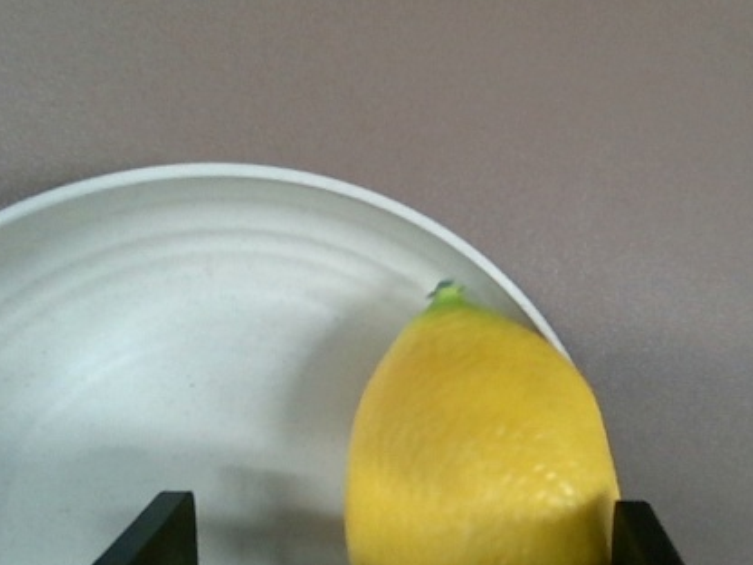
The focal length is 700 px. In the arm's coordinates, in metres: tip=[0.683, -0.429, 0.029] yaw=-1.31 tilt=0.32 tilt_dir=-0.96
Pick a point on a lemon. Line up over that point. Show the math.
Lemon: at (478, 497)
Where the gripper would land: (403, 531)
Offset right in the image ≈ 0.008 m
Offset up in the image ≈ 0.018 m
Image right, in the arm's axes = (cos(yaw), sin(yaw)) = (cos(-1.31), sin(-1.31)) = (0.258, -0.966)
Image up, in the arm's axes = (-sin(yaw), cos(yaw)) = (0.966, 0.258)
Move = offset right × image right + offset up × image up = 0.008 × (0.258, -0.966) + 0.018 × (0.966, 0.258) = (0.019, -0.003) m
Goal = tip + move = (0.683, -0.429) + (0.019, -0.003) = (0.702, -0.432) m
Distance to move = √(0.019² + (-0.003)²) = 0.019 m
Lined up before the move (within 0.02 m)? 0.019 < 0.02, so yes
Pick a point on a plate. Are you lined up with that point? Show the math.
Plate: at (78, 366)
Where the gripper would land: (403, 531)
Offset right in the image ≈ -0.071 m
Offset up in the image ≈ 0.041 m
Image right, in the arm's axes = (cos(yaw), sin(yaw)) = (cos(-1.31), sin(-1.31)) = (0.258, -0.966)
Image up, in the arm's axes = (-sin(yaw), cos(yaw)) = (0.966, 0.258)
Move = offset right × image right + offset up × image up = -0.071 × (0.258, -0.966) + 0.041 × (0.966, 0.258) = (0.021, 0.079) m
Goal = tip + move = (0.683, -0.429) + (0.021, 0.079) = (0.704, -0.350) m
Distance to move = √(0.021² + 0.079²) = 0.082 m
Lined up (within 0.02 m)? 0.082 ≥ 0.02, so no
